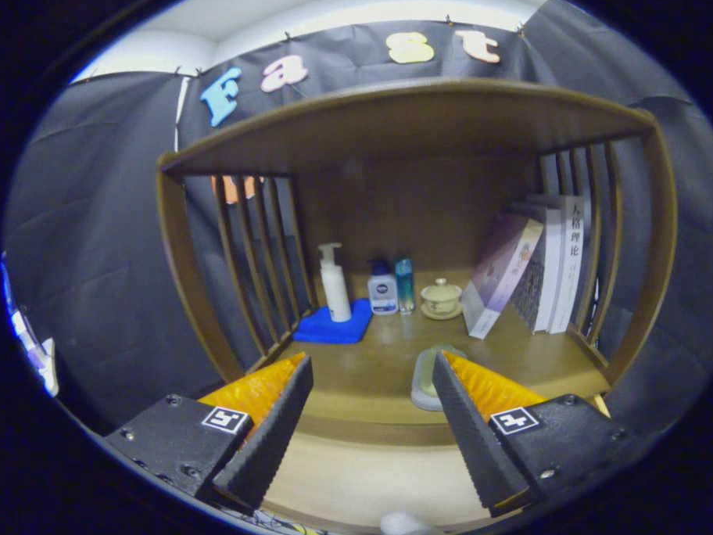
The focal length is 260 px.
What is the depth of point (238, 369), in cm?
30.7
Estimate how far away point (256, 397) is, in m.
0.088
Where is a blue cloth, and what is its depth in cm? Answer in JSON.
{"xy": [321, 331], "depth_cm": 46.5}
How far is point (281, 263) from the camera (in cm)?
48.6
